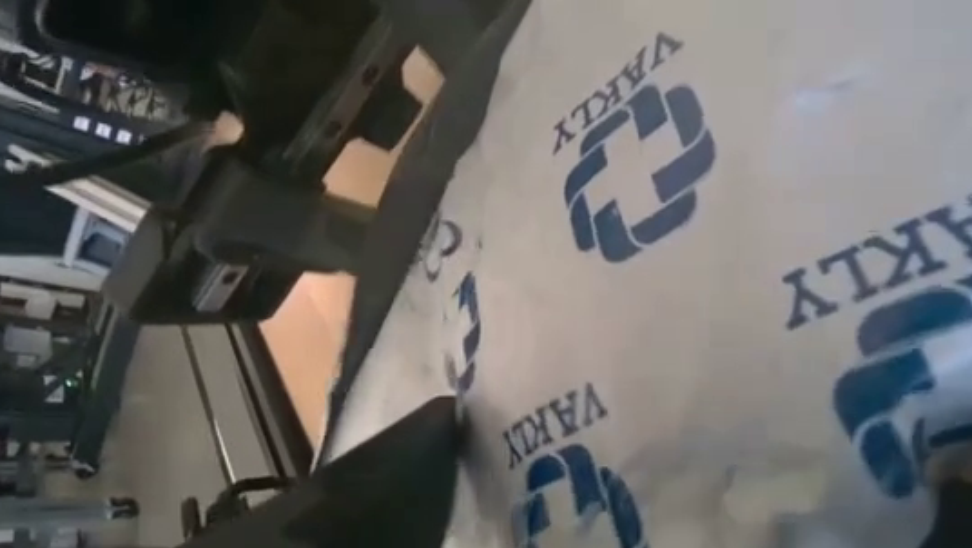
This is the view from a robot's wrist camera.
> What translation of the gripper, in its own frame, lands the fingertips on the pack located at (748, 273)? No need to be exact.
Right by 0.01 meters, up by 0.04 meters, back by 0.02 meters
